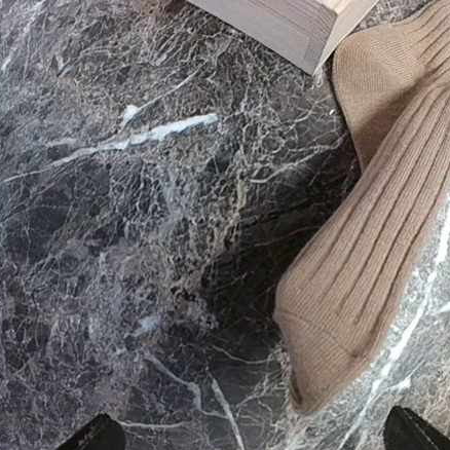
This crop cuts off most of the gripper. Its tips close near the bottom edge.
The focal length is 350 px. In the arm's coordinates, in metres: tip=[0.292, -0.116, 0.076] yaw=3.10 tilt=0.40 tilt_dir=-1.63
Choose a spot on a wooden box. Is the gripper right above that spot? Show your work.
Wooden box: at (302, 30)
Spot straight below the gripper: (253, 363)
Gap right in the image: about 0.022 m
Gap up in the image: about 0.138 m
Image right, in the arm's axes = (cos(yaw), sin(yaw)) = (cos(3.10), sin(3.10)) = (-0.999, 0.042)
Image up, in the arm's axes = (-sin(yaw), cos(yaw)) = (-0.042, -0.999)
Move = gap right * image right + gap up * image up = 0.022 * (-0.999, 0.042) + 0.138 * (-0.042, -0.999) = (-0.028, -0.137) m
Goal = tip + move = (0.292, -0.116) + (-0.028, -0.137) = (0.264, -0.253) m
Length of the move = sqrt((-0.028)^2 + (-0.137)^2) = 0.140 m
Lined up (within 0.02 m)? 0.140 >= 0.02, so no
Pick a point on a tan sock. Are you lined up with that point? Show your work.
Tan sock: at (416, 77)
Spot straight below the gripper: (253, 363)
Gap right in the image: about 0.085 m
Gap up in the image: about 0.137 m
Image right, in the arm's axes = (cos(yaw), sin(yaw)) = (cos(3.10), sin(3.10)) = (-0.999, 0.042)
Image up, in the arm's axes = (-sin(yaw), cos(yaw)) = (-0.042, -0.999)
Move = gap right * image right + gap up * image up = 0.085 * (-0.999, 0.042) + 0.137 * (-0.042, -0.999) = (-0.091, -0.133) m
Goal = tip + move = (0.292, -0.116) + (-0.091, -0.133) = (0.201, -0.249) m
Length of the move = sqrt((-0.091)^2 + (-0.133)^2) = 0.161 m
Lined up (within 0.02 m)? 0.161 >= 0.02, so no
